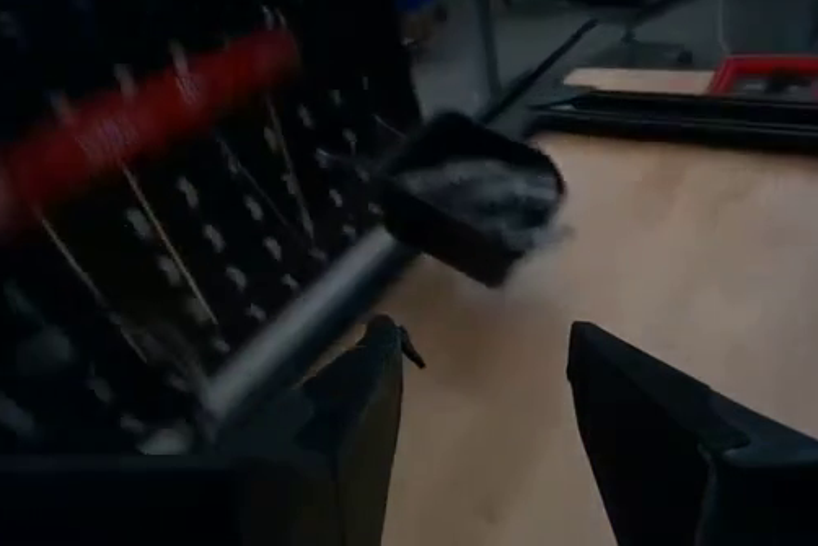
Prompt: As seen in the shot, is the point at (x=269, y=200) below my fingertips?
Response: No.

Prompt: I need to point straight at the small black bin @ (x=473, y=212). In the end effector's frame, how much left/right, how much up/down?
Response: Right: 0.012 metres, down: 0.034 metres.

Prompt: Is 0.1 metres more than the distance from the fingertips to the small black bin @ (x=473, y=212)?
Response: No.

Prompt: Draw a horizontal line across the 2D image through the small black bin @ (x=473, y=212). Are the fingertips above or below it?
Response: Below.

